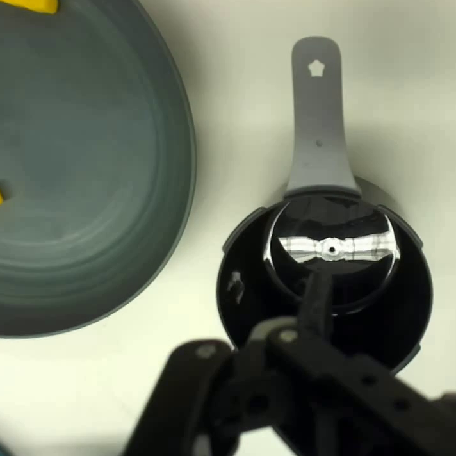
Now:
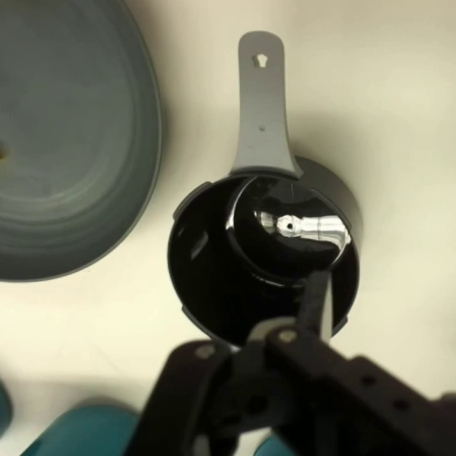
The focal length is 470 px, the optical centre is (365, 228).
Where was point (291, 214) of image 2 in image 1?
[333, 237]
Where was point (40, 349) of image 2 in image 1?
[53, 409]
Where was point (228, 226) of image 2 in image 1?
[265, 257]
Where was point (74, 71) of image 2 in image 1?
[87, 97]
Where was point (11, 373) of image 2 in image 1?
[21, 439]
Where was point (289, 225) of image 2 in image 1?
[331, 248]
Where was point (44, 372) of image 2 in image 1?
[59, 435]
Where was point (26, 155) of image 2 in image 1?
[34, 195]
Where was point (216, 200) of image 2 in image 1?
[258, 228]
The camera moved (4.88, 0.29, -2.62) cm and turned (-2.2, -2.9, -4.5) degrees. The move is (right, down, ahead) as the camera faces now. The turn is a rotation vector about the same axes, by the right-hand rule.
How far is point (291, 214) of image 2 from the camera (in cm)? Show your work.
Same point in image 1: (333, 237)
Lens distortion: small
With the camera's turn undone = (333, 237) rotated by (2.2, 2.9, 4.5) degrees = (357, 217)
Shift in x = 357 - 291 = 66 px
Pixels from centre = 357 - 365 = -8 px
Depth = (focal length × move right - pixels from centre × move ahead) / shift = (470 × 4.88 - (-8) × (-2.62)) / 66 = (2293.6 - 20.96) / 66 = 2272.64 / 66 = 34.4 cm
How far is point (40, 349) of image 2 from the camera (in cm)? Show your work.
Same point in image 1: (53, 409)
Lens distortion: small
With the camera's turn undone = (53, 409) rotated by (2.2, 2.9, 4.5) degrees = (78, 360)
Shift in x = 78 - 40 = 38 px
Pixels from centre = 78 - 365 = -287 px
Depth = (focal length × move right - pixels from centre × move ahead) / shift = (470 × 4.88 - (-287) × (-2.62)) / 38 = (2293.6 - 751.94) / 38 = 1541.66 / 38 = 40.6 cm
